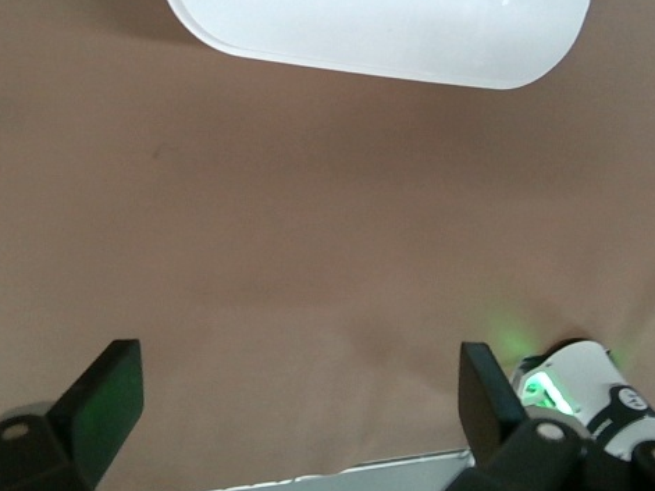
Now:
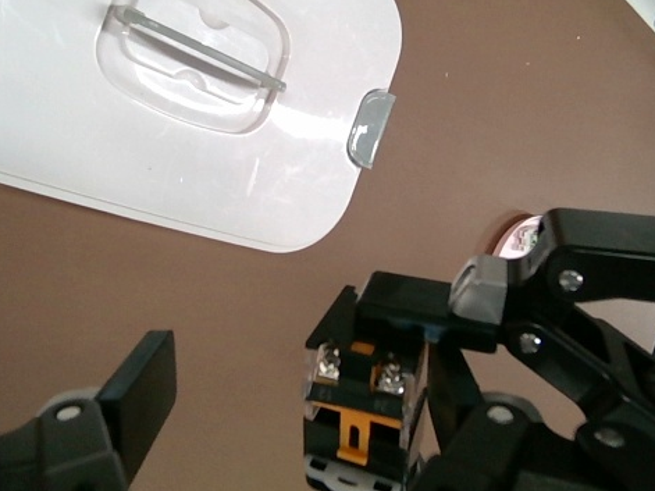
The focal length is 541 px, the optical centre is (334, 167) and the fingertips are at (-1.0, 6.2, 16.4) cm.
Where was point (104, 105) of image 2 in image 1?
out of view
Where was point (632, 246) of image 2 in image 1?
out of view
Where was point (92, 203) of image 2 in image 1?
[344, 68]
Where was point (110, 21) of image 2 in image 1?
out of view
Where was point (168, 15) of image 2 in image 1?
out of view
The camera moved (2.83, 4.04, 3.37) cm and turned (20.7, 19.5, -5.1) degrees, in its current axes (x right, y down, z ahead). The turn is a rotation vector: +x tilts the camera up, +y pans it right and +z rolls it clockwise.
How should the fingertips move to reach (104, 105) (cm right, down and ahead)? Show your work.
Match in image 1: out of view, so can't triangulate
Estimated depth ≈ 32.5 cm
Right of the camera = (x - centre x) * depth / focal length = (104 - 334) * 32.5 / 541 = -13.8 cm
Down from the camera = (y - centre y) * depth / focal length = (105 - 167) * 32.5 / 541 = -3.7 cm
From the fingertips = (right, down, depth) - fingertips = (-13.8, -3.7, 32.5) - (-1.0, 6.2, 16.4) = (-12.8, -9.9, 16.1) cm
Between the fingers? no
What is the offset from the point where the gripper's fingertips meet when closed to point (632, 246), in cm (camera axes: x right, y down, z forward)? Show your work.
Match in image 1: out of view, so can't triangulate
Estimated depth ≈ 14.6 cm
Right of the camera = (x - centre x) * depth / focal length = (632 - 334) * 14.6 / 541 = 8.0 cm
Down from the camera = (y - centre y) * depth / focal length = (246 - 167) * 14.6 / 541 = 2.1 cm
From the fingertips = (right, down, depth) - fingertips = (8.0, 2.1, 14.6) - (-1.0, 6.2, 16.4) = (9.0, -4.1, -1.8) cm
Between the fingers? no
